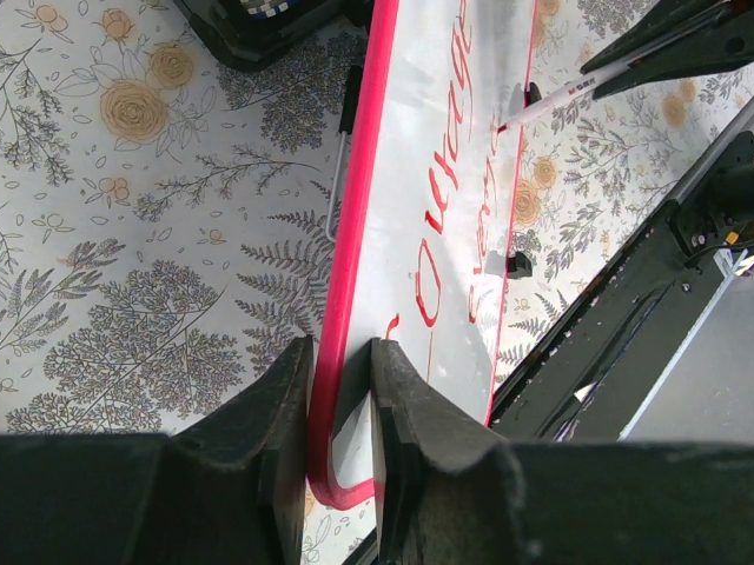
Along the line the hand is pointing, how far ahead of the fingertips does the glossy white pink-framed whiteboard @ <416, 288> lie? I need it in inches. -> 1.4 in.
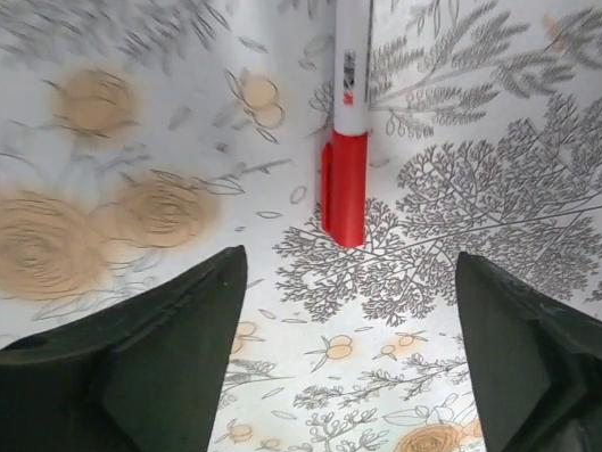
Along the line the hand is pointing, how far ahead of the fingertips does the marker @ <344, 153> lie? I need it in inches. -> 1.1 in.
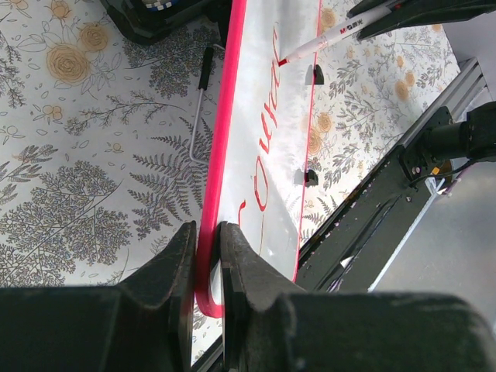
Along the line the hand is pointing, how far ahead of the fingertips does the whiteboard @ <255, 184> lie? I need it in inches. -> 1.9 in.
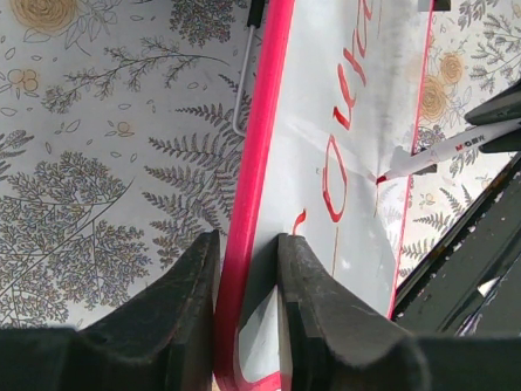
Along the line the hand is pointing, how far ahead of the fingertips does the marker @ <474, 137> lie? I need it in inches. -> 4.0 in.
